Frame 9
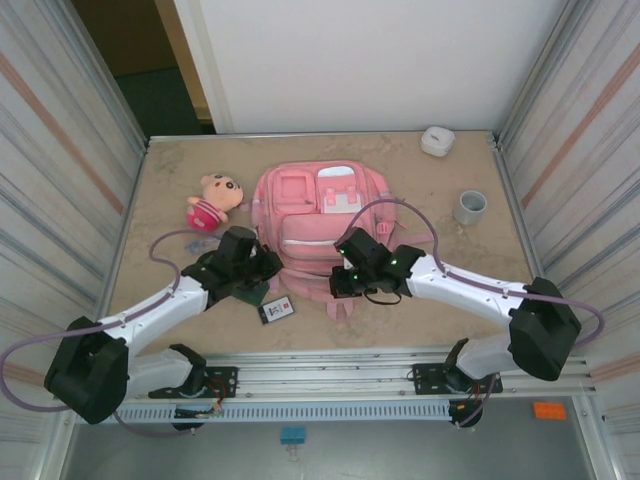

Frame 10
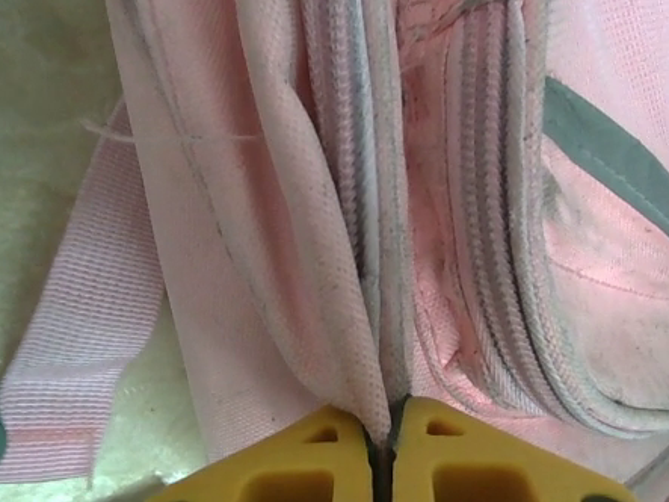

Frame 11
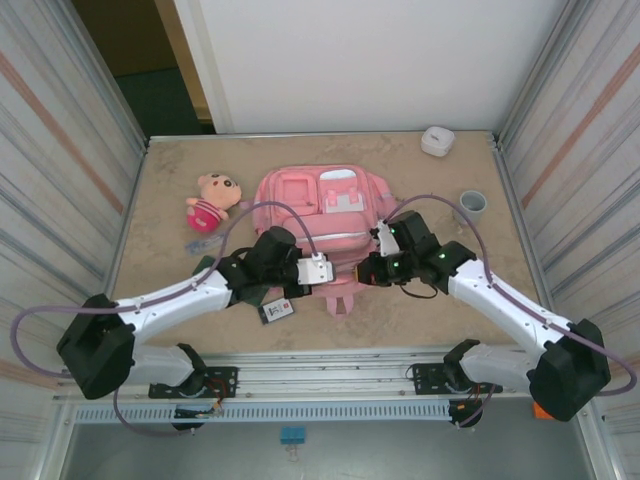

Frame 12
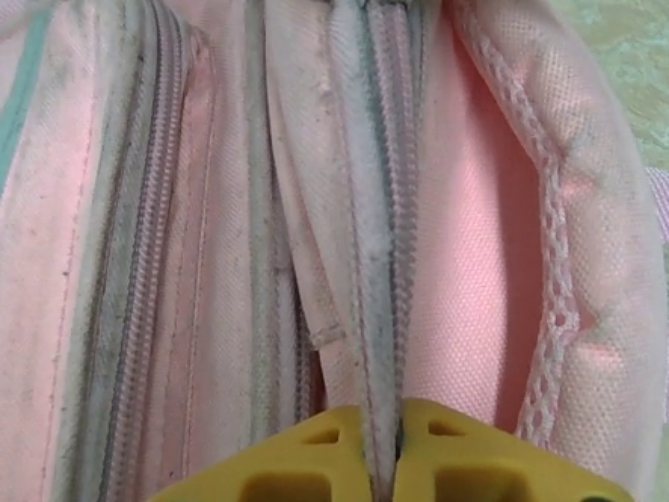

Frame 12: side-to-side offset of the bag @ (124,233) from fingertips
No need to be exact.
In the left-right direction, the bag @ (124,233) is displaced from the claw by 53 millimetres to the left.
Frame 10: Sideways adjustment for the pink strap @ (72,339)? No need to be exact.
The lateral offset of the pink strap @ (72,339) from the gripper fingertips is 74 millimetres to the left.
